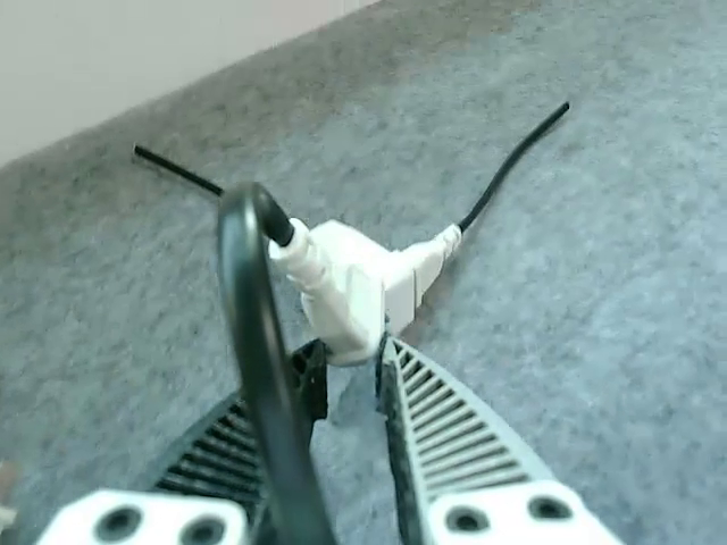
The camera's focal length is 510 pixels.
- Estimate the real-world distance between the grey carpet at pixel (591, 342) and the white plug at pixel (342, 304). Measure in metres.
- about 0.11m
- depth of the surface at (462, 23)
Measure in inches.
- about 15in
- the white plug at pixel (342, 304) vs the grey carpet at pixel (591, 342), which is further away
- the grey carpet
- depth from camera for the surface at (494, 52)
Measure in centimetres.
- about 34cm
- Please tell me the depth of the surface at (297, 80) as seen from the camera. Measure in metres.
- about 0.34m
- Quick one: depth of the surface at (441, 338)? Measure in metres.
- about 0.20m
